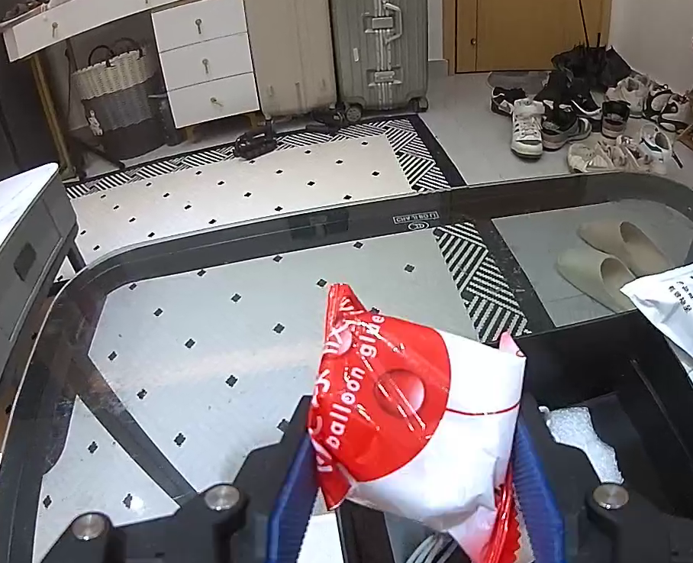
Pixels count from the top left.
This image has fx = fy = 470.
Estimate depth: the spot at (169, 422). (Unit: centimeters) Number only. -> 29.0
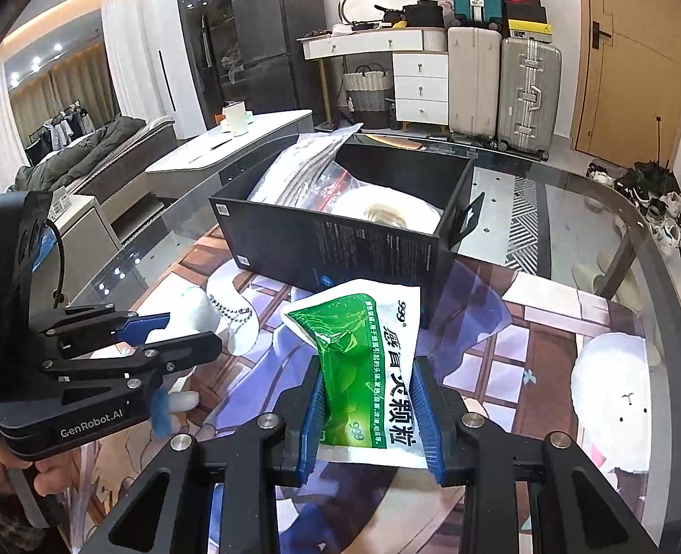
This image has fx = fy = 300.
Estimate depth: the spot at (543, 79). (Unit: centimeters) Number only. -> 101.9
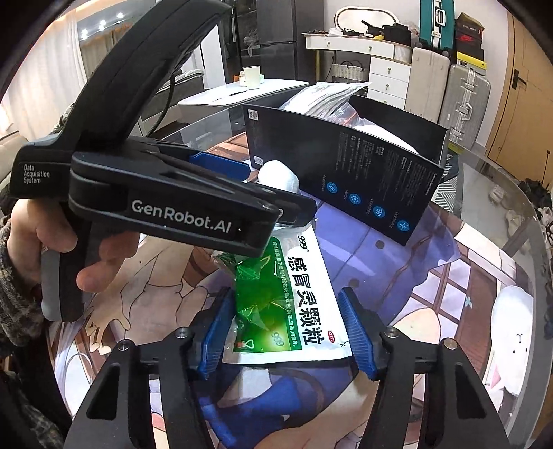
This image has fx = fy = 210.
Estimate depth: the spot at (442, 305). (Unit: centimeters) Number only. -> 11.6
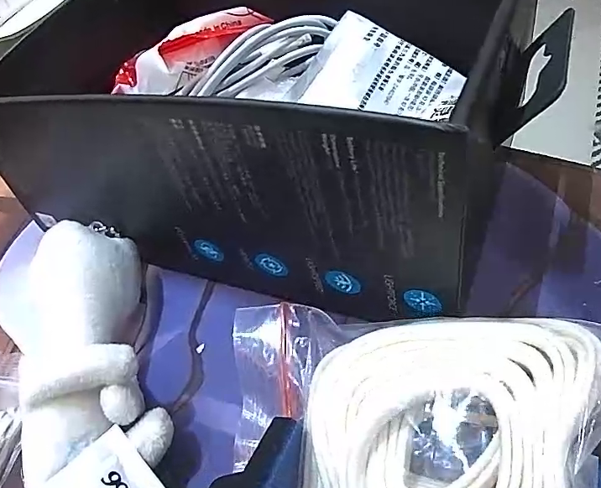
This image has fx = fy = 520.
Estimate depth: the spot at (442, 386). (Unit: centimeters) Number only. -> 10.2
